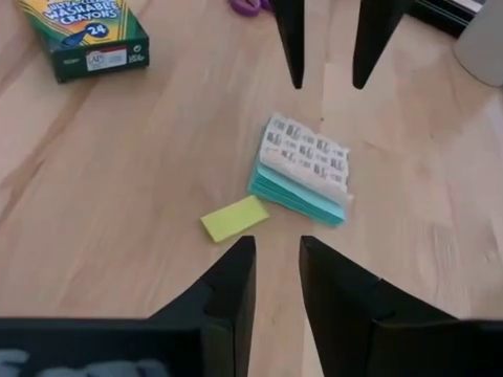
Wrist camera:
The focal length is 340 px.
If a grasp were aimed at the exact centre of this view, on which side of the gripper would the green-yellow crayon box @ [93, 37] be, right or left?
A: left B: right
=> A: left
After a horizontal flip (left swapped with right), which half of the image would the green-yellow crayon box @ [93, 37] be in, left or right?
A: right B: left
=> A: right
